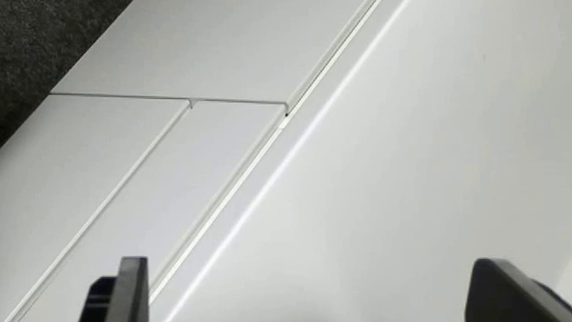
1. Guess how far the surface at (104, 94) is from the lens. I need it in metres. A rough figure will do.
The surface at (104, 94) sits about 0.97 metres away.
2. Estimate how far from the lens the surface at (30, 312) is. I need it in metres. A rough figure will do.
About 0.62 metres from the camera.
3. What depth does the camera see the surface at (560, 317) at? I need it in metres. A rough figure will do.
Roughly 0.13 metres from the viewpoint.
